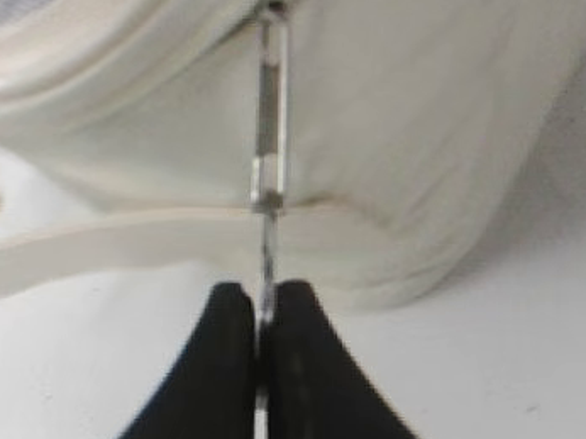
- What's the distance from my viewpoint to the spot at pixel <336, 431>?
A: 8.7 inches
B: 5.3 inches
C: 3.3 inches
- C: 3.3 inches
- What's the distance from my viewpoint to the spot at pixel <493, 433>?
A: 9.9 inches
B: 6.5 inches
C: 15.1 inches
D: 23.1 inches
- B: 6.5 inches
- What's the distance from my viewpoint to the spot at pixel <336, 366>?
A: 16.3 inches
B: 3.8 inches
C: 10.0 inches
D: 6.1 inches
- B: 3.8 inches
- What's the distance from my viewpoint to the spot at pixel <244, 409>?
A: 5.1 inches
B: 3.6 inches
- B: 3.6 inches
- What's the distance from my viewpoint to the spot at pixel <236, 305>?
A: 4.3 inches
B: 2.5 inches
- A: 4.3 inches
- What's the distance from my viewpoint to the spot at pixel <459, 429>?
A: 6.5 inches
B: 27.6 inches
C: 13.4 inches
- A: 6.5 inches
